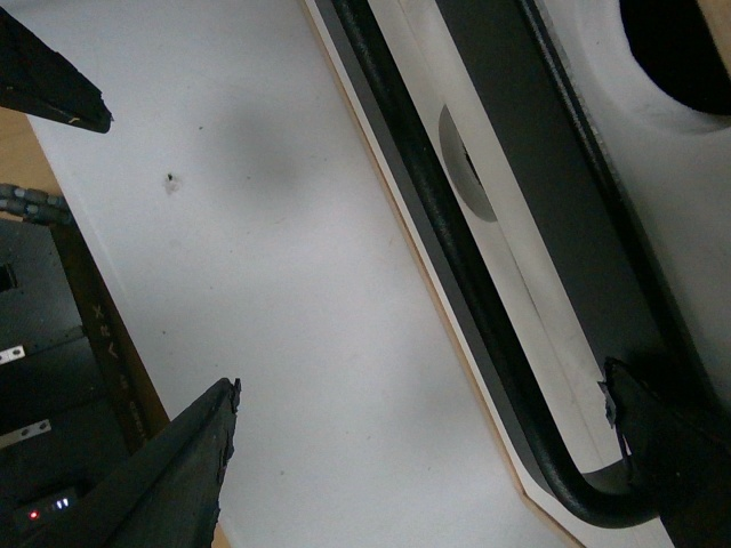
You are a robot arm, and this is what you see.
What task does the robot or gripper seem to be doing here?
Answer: It seems to be reaching toward a long black bar on a white panel, perhaps to grip or pull it.
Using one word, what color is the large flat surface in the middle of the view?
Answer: White
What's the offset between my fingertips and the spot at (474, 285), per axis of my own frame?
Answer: 1.4 cm to the right / 2.4 cm up / 0.1 cm forward
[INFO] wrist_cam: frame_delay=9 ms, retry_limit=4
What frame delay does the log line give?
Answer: 9 ms
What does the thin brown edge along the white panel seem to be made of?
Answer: Wood or wood-like board
